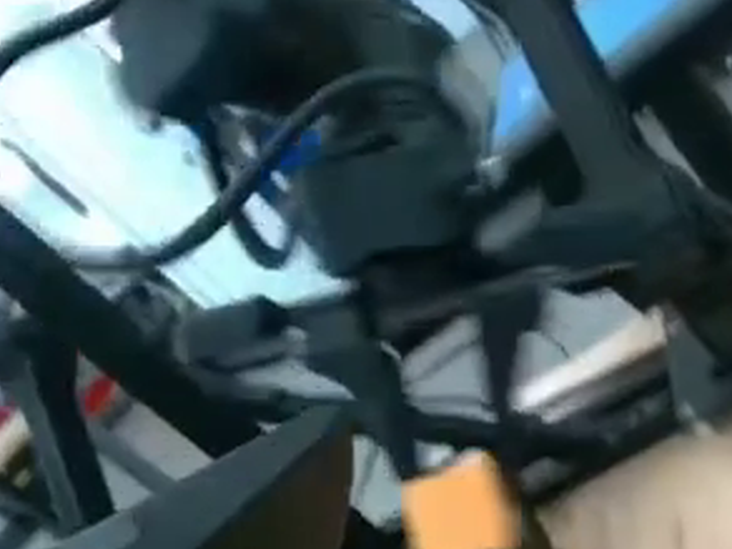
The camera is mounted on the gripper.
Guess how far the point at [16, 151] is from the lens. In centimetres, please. I'd estimate 393.5 centimetres.
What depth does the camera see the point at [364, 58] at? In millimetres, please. The camera is 325 millimetres from the point at [364, 58].
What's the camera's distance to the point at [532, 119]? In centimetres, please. It's about 92.0 centimetres away.
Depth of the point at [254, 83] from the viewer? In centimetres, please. Close to 30.1 centimetres.
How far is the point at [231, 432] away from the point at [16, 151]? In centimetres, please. Estimated: 363.0 centimetres.
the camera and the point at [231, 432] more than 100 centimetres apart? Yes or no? no
